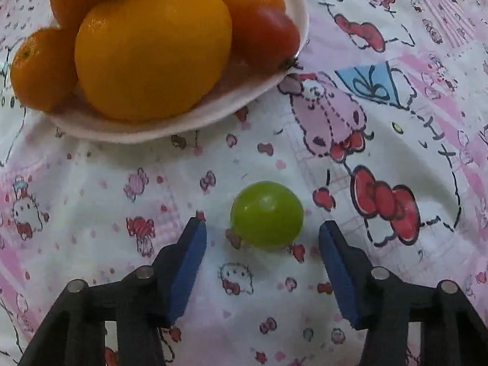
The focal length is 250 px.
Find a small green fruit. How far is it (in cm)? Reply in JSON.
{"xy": [267, 214], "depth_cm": 10.4}
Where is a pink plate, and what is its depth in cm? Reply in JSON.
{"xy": [240, 89], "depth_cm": 12.1}
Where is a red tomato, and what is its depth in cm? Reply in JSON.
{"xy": [266, 36], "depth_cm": 10.6}
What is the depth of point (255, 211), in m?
0.104
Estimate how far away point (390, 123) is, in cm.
14.8
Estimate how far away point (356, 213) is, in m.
0.130
